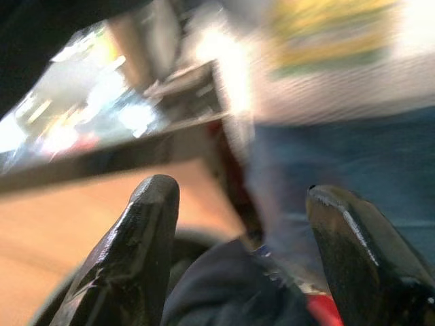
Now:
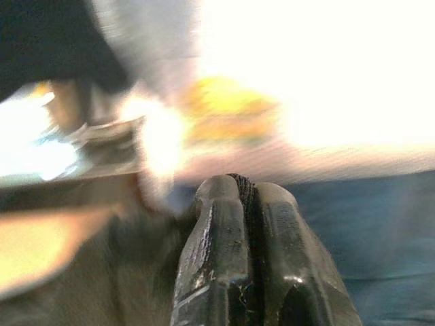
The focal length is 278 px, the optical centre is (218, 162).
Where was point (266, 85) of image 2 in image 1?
out of view
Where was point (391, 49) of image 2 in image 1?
out of view
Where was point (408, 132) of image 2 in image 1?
out of view
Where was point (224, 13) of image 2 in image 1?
out of view
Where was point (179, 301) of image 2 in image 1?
on the gripper
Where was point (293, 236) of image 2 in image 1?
on the gripper
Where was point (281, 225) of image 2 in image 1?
on the gripper
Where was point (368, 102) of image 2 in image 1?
out of view
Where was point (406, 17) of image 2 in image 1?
out of view
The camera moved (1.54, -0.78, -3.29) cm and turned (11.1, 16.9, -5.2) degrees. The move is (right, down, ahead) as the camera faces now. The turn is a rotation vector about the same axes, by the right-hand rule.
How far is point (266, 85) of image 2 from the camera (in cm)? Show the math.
Match in image 1: out of view, so can't triangulate
Depth ≈ 23.5 cm
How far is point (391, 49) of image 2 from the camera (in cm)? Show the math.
Match in image 1: out of view, so can't triangulate
Depth ≈ 21.3 cm
